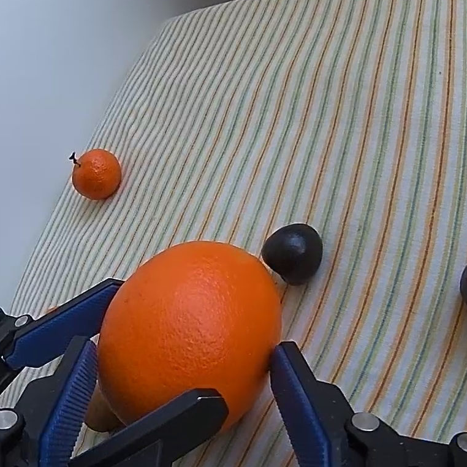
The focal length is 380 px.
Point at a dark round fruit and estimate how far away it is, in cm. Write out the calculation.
Pixel: (294, 249)
Edge pixels: (275, 231), (316, 272)
Size in pixels = √((316 - 275)² + (272 - 231)²) = 58 px
Real size ≈ 2.3 cm
Distance = focal length · real size / size in pixels = 380 · 2.3 / 58 = 15.1 cm
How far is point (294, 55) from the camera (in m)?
0.195
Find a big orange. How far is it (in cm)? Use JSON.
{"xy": [195, 316], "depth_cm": 10.9}
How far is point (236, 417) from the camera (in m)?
0.115
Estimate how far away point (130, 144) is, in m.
0.278
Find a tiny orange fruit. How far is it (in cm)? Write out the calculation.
Pixel: (97, 174)
Edge pixels: (93, 150), (99, 199)
Size in pixels = √((99 - 93)² + (199 - 150)²) = 49 px
Real size ≈ 3.6 cm
Distance = focal length · real size / size in pixels = 380 · 3.6 / 49 = 27.9 cm
